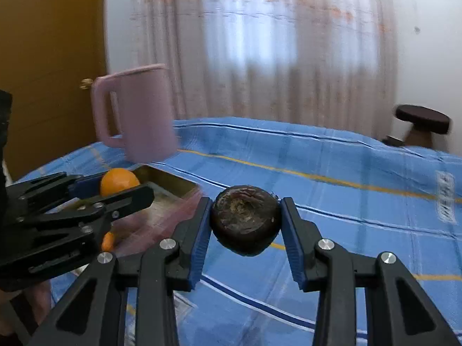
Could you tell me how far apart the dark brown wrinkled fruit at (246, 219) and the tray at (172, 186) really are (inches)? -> 9.4 in
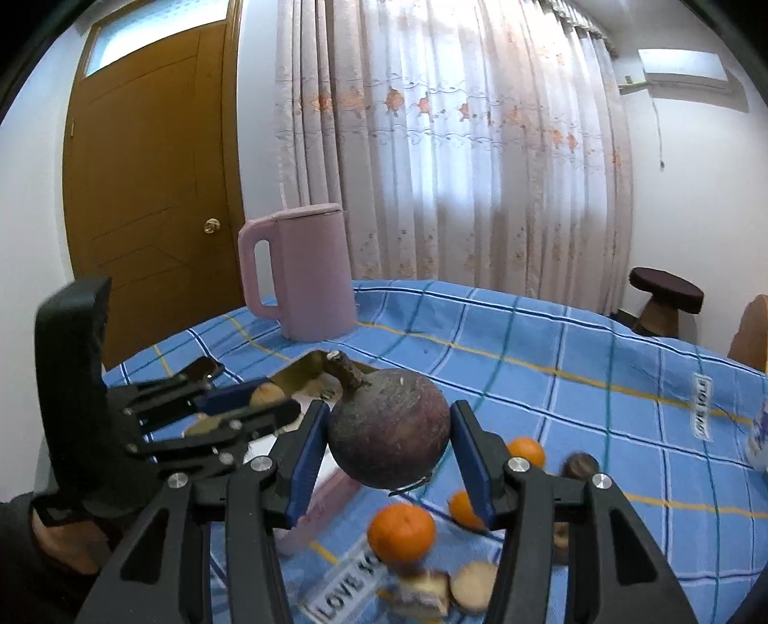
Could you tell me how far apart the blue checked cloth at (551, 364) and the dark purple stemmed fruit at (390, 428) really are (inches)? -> 12.9 in
